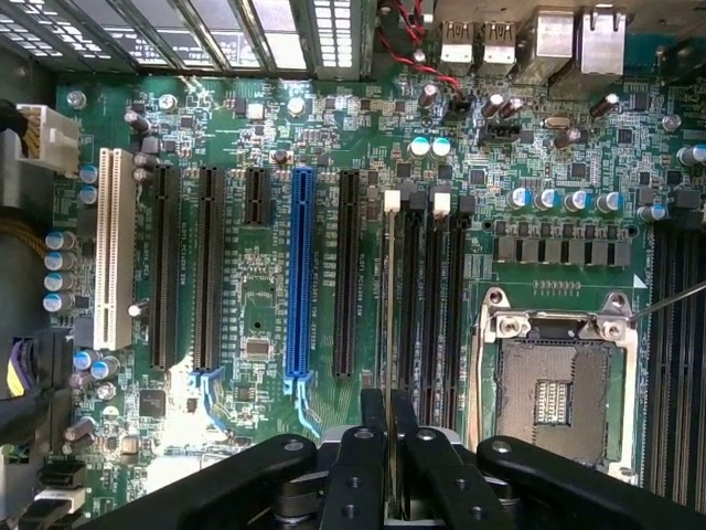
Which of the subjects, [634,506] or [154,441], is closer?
[634,506]

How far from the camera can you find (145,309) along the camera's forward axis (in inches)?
7.46

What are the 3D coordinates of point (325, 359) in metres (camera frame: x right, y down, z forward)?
(-0.012, 0.041, 0.198)

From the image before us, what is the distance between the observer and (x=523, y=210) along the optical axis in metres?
0.196

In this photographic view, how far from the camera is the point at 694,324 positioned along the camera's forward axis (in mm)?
196

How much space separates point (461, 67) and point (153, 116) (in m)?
0.139

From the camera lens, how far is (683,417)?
0.196m

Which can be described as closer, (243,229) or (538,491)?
(538,491)

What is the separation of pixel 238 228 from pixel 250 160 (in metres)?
0.031

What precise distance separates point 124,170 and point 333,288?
0.340ft

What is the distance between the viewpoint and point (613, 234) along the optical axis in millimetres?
196

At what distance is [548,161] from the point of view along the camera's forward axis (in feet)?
0.643

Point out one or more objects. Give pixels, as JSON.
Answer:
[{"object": "ram", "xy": [388, 331]}]

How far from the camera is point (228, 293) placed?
0.197m

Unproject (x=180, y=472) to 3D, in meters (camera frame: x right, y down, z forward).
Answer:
(-0.078, 0.092, 0.195)

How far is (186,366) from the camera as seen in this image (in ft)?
0.649

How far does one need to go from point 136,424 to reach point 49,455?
42 millimetres
